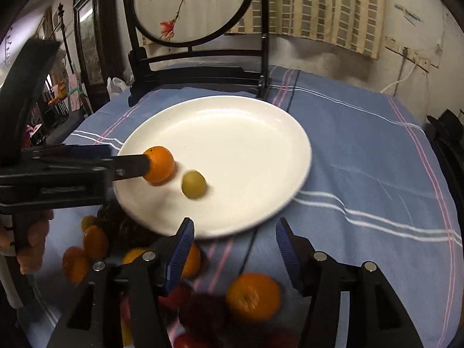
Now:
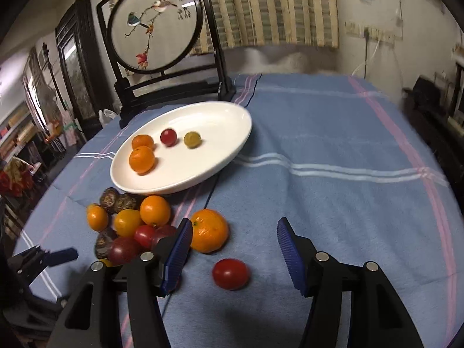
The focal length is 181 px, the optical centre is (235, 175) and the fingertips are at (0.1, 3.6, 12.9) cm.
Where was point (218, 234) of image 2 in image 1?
[272, 308]
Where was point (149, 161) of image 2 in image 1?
[167, 170]
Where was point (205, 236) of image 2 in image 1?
[257, 310]
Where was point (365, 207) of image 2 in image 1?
[403, 268]
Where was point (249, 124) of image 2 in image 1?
[308, 148]
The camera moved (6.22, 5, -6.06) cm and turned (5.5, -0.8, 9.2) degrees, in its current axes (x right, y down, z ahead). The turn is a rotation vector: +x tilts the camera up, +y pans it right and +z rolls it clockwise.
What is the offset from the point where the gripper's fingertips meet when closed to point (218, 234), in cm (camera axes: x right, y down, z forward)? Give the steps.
In image 1: (272, 308)
Lens distortion: too large to triangulate
Depth ≈ 15.6 cm
Right of the camera ≈ -1.6 cm
Down from the camera ≈ 5.2 cm
Offset = (right, down, depth) − fingertips = (-1.6, 5.2, 15.6) − (0.1, 3.6, 12.9) = (-1.7, 1.6, 2.7) cm
If I closed now, would that point be between the fingertips? no
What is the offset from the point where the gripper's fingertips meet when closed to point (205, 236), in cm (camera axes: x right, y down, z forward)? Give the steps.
In image 1: (257, 310)
Lens distortion: too large to triangulate
Depth ≈ 15.4 cm
Right of the camera ≈ -2.7 cm
Down from the camera ≈ 5.4 cm
Offset = (right, down, depth) − fingertips = (-2.7, 5.4, 15.4) − (0.1, 3.6, 12.9) = (-2.8, 1.8, 2.5) cm
If I closed now, would that point be between the fingertips? no
